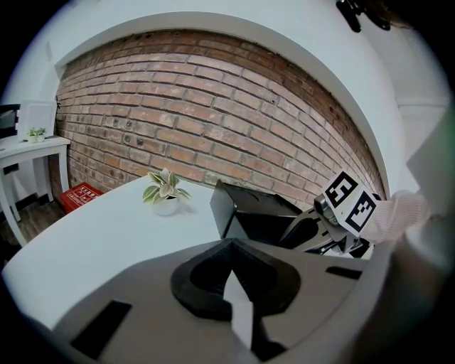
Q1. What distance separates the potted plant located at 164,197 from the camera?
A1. 166mm.

